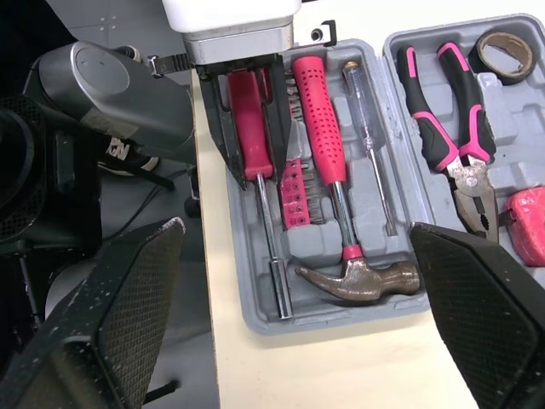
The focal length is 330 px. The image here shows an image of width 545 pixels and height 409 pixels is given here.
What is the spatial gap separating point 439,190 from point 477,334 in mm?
168

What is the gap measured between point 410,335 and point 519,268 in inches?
6.60

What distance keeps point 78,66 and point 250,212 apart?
9.53 inches

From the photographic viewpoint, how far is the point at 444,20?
0.275 m

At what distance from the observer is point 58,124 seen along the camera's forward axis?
28.6cm

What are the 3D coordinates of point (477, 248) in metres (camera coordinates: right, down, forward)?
(0.044, 0.009, 0.071)

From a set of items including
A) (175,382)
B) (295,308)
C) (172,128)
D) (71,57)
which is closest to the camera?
(295,308)

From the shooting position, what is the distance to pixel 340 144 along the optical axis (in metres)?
0.230

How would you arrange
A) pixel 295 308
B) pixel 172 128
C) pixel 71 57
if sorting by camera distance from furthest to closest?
pixel 172 128, pixel 71 57, pixel 295 308

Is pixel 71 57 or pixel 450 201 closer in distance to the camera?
pixel 450 201

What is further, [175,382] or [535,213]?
[175,382]

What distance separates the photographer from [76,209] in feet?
0.937

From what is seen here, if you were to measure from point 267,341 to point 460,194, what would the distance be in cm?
15.9

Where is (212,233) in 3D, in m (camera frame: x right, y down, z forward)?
(-0.043, 0.019, 0.233)

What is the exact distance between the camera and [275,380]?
8.16 inches

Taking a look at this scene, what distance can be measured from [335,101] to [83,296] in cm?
22.3

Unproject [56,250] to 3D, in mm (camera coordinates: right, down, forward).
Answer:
(-183, 36, 277)

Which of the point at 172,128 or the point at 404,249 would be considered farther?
the point at 172,128

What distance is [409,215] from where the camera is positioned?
0.694ft

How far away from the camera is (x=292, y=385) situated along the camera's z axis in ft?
0.677

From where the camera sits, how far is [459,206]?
0.711 feet

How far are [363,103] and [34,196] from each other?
0.850 ft

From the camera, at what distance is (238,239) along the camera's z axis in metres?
0.217
